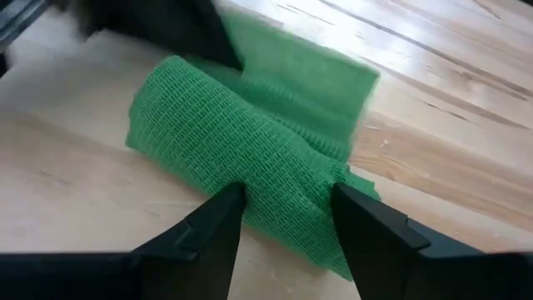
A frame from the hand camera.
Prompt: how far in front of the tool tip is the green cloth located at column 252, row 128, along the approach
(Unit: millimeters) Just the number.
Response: 12

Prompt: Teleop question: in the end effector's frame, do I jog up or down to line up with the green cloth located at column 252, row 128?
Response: up

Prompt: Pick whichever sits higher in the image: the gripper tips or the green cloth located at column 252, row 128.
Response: the green cloth located at column 252, row 128

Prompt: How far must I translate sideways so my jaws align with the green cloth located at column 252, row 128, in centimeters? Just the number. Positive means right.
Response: -1.6

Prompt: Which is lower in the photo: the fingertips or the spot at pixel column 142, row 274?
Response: the spot at pixel column 142, row 274

